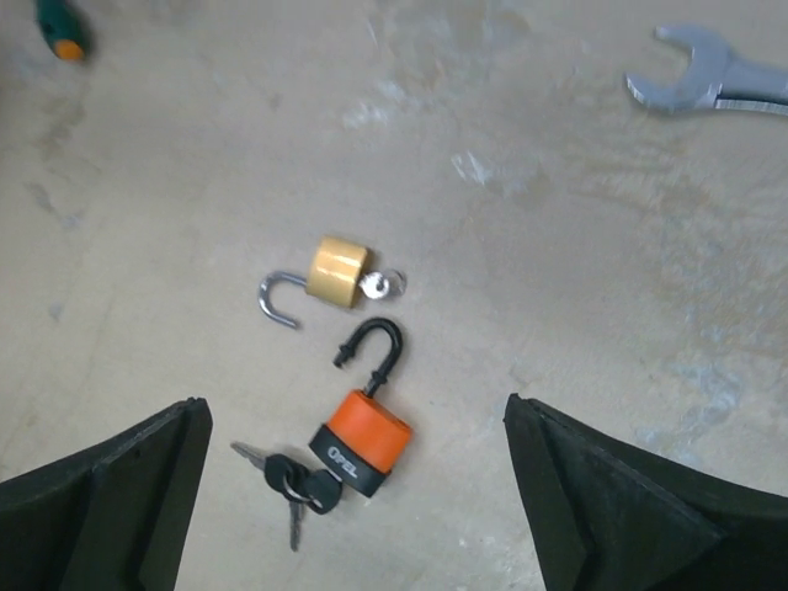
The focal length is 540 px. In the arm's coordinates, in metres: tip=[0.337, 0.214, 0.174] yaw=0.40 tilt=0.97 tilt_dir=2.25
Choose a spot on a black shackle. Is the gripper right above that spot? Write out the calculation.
Black shackle: pixel (379, 323)
Spot straight below the gripper: (468, 378)
Error right in the image ≈ -0.049 m
Error up in the image ≈ 0.030 m
Image right, in the arm's axes = (cos(yaw), sin(yaw)) = (cos(0.40), sin(0.40)) = (0.921, 0.389)
Image up, in the arm's axes = (-sin(yaw), cos(yaw)) = (-0.389, 0.921)
Move = error right · image right + error up · image up = -0.049 · (0.921, 0.389) + 0.030 · (-0.389, 0.921) = (-0.057, 0.009) m
Target = tip + move = (0.337, 0.214) + (-0.057, 0.009) = (0.280, 0.223) m
Distance to move = √((-0.057)² + 0.009²) = 0.058 m
Lined up (within 0.02 m)? 0.058 ≥ 0.02, so no
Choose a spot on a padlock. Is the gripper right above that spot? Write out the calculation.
Padlock: pixel (361, 440)
Spot straight below the gripper: (468, 378)
Error right in the image ≈ -0.054 m
Error up in the image ≈ -0.033 m
Image right, in the arm's axes = (cos(yaw), sin(yaw)) = (cos(0.40), sin(0.40)) = (0.921, 0.389)
Image up, in the arm's axes = (-sin(yaw), cos(yaw)) = (-0.389, 0.921)
Move = error right · image right + error up · image up = -0.054 · (0.921, 0.389) + (-0.033) · (-0.389, 0.921) = (-0.037, -0.051) m
Target = tip + move = (0.337, 0.214) + (-0.037, -0.051) = (0.300, 0.163) m
Distance to move = √((-0.037)² + (-0.051)²) = 0.063 m
Lined up (within 0.02 m)? 0.063 ≥ 0.02, so no
